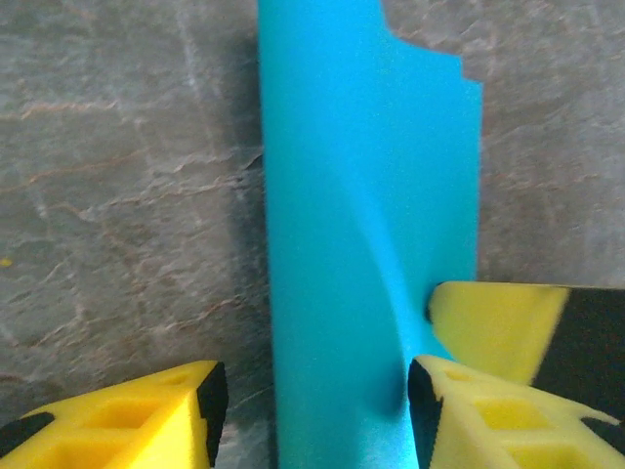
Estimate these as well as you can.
- What's the depth of point (x=284, y=389) in this frame? Use centimeters.
- Close to 9.0 cm.
- What depth does the camera see point (x=285, y=52) at? Use centimeters.
- Somewhere near 8.3 cm.
- Guess how far point (x=264, y=367) is from the lens. Use centimeters.
- 10.3 cm or so.
- Point (x=415, y=146) nearer to the lens than point (x=31, y=292)?
- no
